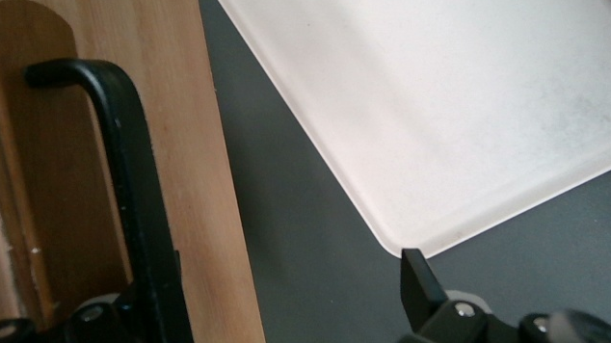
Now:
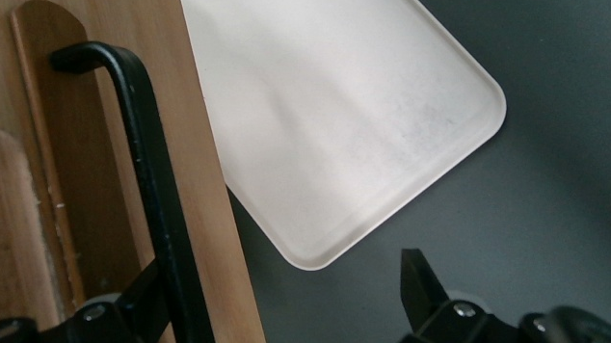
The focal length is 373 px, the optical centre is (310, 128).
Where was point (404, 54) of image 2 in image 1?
[563, 31]
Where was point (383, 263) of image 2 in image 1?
[490, 262]
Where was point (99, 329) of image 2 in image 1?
on the gripper
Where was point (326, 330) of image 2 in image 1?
hidden
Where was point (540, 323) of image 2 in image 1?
on the gripper
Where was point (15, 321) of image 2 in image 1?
on the gripper
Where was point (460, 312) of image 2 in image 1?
on the gripper
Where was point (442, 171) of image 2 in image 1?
[587, 175]
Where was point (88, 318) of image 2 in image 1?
on the gripper
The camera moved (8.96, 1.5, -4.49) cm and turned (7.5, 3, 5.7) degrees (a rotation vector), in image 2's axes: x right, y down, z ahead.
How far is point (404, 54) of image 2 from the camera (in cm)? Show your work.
In image 1: (563, 31)
Lens distortion: small
With the camera's turn undone = (563, 31) rotated by (-7.5, -3, -5.7) degrees = (521, 62)
Disparity in x = 521 − 404 = 117 px
Pixels from centre = 521 − 310 = 211 px
Depth = (focal length × move right − pixels from centre × move ahead) / disparity = (373 × 8.96 − 211 × (-4.49)) / 117 = (3342.08 − (-947.39)) / 117 = 4289.47 / 117 = 36.7 cm
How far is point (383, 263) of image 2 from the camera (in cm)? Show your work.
In image 1: (490, 262)
Lens distortion: small
With the camera's turn undone = (490, 262) rotated by (-7.5, -3, -5.7) degrees = (491, 297)
Disparity in x = 491 − 383 = 108 px
Pixels from centre = 491 − 310 = 181 px
Depth = (focal length × move right − pixels from centre × move ahead) / disparity = (373 × 8.96 − 181 × (-4.49)) / 108 = (3342.08 − (-812.69)) / 108 = 4154.77 / 108 = 38.5 cm
